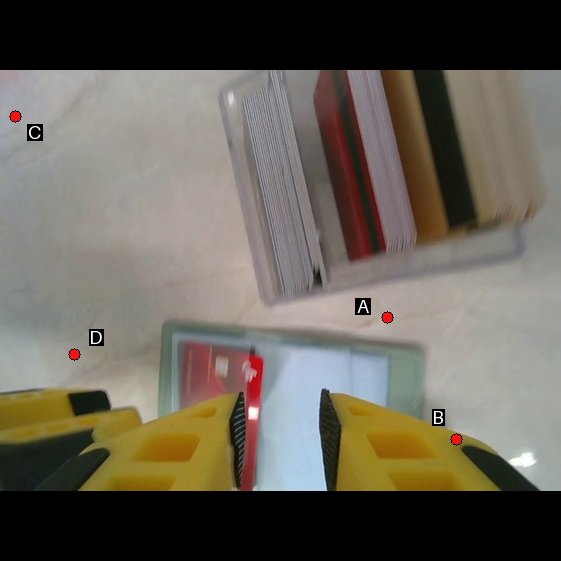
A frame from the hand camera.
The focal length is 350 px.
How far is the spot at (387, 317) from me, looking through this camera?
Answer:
about 184 mm
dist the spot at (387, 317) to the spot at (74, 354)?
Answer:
about 227 mm
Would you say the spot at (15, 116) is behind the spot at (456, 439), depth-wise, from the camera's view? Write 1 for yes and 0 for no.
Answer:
1
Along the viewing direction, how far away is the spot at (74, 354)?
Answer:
about 258 mm
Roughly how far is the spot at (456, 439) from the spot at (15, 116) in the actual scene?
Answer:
about 349 mm
